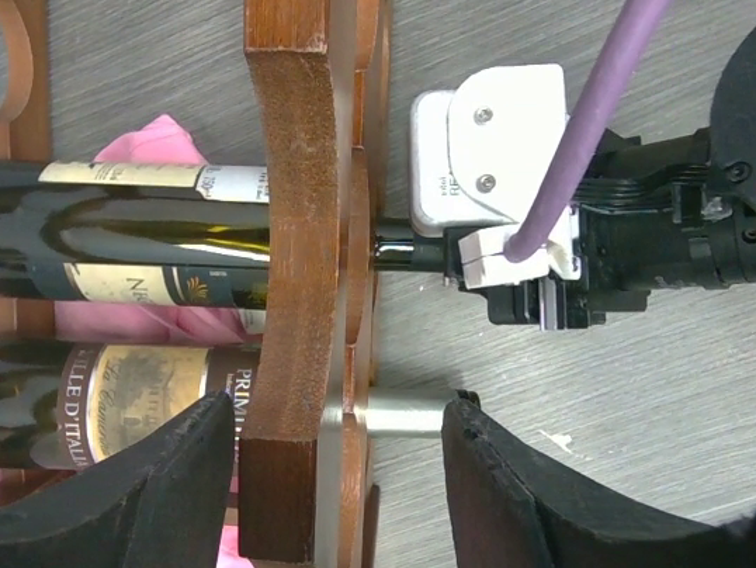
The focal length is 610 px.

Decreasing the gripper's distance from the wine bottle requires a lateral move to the left.
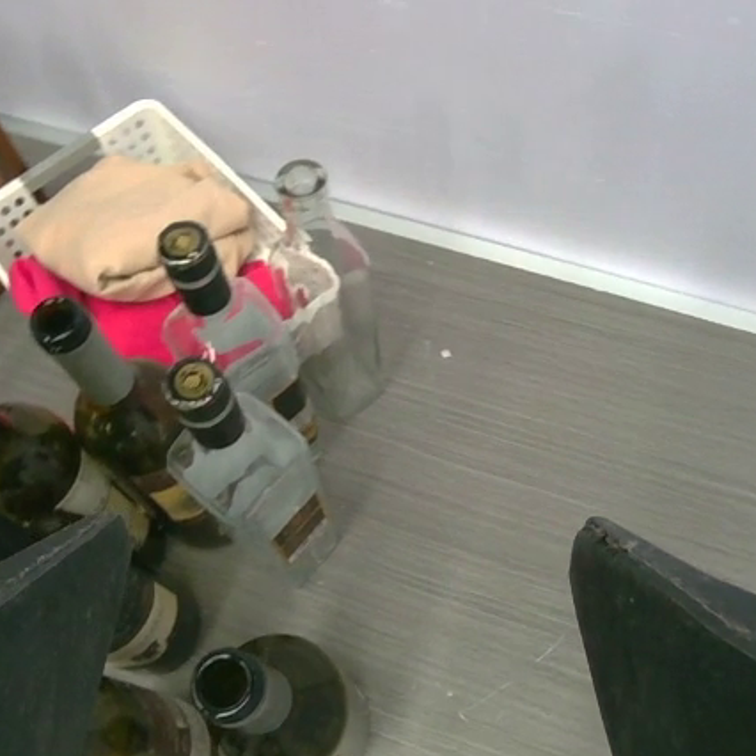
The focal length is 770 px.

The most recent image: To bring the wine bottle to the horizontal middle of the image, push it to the right.
